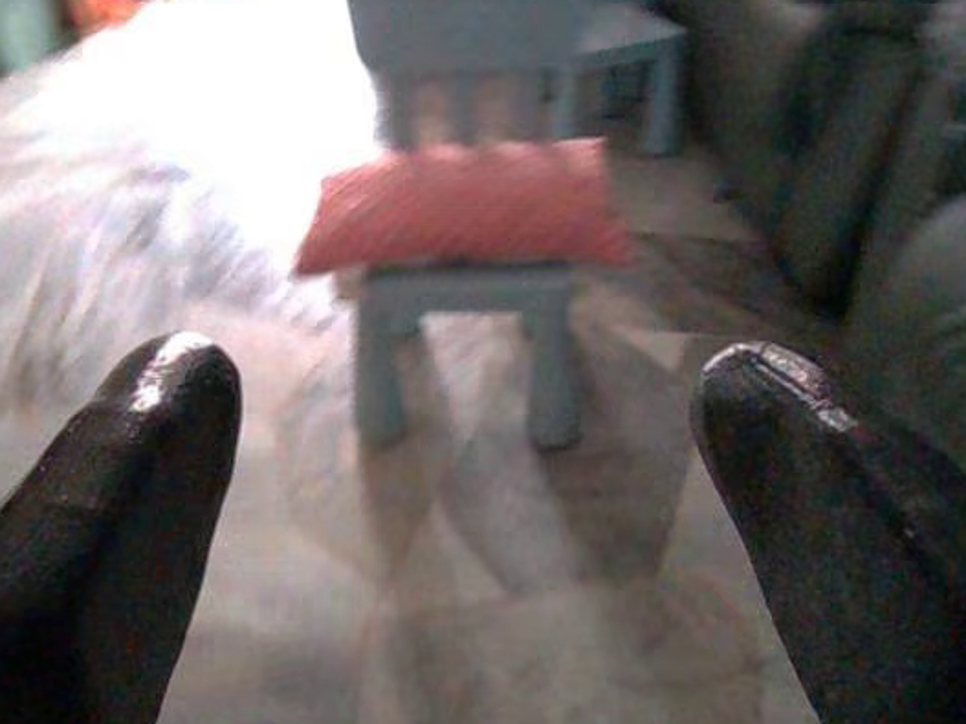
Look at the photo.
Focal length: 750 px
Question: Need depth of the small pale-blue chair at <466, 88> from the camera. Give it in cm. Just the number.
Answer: 111.0

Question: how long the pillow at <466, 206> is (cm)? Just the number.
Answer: 39.5

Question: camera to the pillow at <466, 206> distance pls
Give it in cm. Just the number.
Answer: 97.7

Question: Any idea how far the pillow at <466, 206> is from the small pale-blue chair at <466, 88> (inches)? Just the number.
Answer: 9.3

